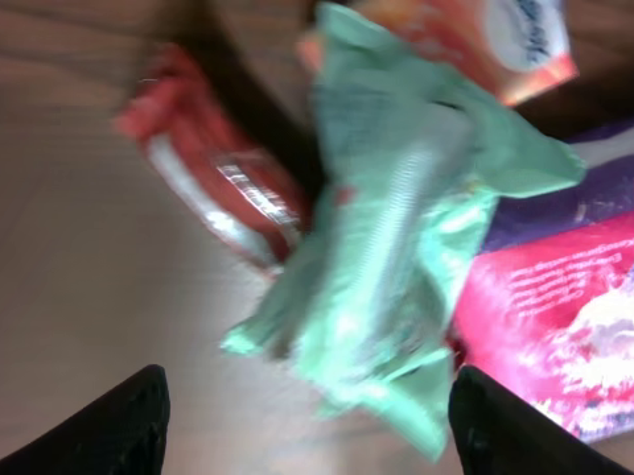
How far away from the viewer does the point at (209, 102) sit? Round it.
14 centimetres
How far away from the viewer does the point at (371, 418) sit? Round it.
25 centimetres
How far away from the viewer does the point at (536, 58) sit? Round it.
13 centimetres
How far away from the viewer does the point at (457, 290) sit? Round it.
14 centimetres
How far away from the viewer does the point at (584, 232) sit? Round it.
13 centimetres
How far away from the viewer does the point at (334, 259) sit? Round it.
12 centimetres
